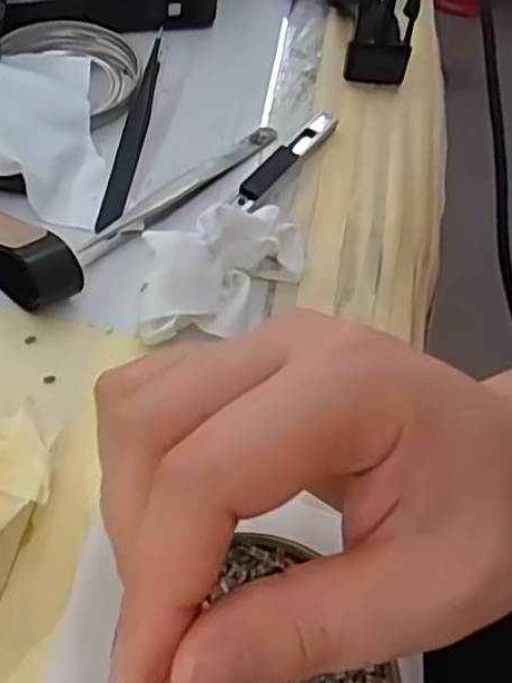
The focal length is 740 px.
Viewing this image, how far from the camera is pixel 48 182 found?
1.011 ft

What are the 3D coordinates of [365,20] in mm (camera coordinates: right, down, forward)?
(51, -154, 361)

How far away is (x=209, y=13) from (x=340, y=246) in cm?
17.2

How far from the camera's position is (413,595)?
151 millimetres

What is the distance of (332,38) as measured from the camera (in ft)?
1.330

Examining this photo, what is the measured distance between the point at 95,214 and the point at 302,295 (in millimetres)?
96

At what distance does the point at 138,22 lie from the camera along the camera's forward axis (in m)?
0.389

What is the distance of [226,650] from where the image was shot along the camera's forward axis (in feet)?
0.450

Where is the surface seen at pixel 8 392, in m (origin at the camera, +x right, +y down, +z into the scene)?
(-0.091, 0.018, 0.262)

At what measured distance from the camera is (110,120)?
1.142 feet

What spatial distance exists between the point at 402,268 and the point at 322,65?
0.133m

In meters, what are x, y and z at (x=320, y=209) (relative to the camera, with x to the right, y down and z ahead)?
(0.026, -0.058, 0.328)

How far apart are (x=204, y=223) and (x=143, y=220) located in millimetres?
38

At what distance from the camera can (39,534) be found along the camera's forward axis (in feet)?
0.760

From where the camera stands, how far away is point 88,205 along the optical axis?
0.317m

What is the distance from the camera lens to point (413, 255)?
1.084ft

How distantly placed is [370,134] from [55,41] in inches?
6.77

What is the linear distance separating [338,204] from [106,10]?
16.8 cm
